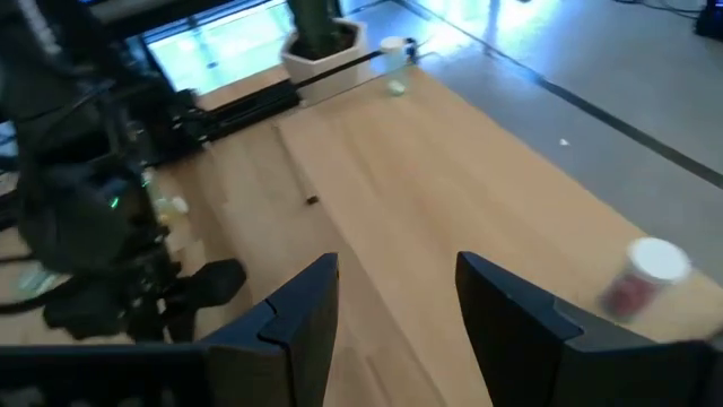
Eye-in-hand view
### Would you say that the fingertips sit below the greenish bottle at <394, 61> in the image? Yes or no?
Yes.

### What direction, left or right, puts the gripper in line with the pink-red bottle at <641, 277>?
Should be right.

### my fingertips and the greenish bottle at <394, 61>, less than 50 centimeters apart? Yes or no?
Yes.

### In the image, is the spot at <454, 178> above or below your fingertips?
In the image, the spot at <454, 178> is above the fingertips.

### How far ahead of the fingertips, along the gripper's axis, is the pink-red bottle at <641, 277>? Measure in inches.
Still 3.0 inches.

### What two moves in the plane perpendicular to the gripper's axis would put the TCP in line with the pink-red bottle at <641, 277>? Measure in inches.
Aligning the claw with the pink-red bottle at <641, 277> in the end effector's frame takes 5.4 inches to the right and 2.0 inches down.

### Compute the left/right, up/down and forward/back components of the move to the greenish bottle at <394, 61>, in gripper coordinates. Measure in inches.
It's 0.7 inches to the right, 2.4 inches up and 13.2 inches forward in the gripper's frame.

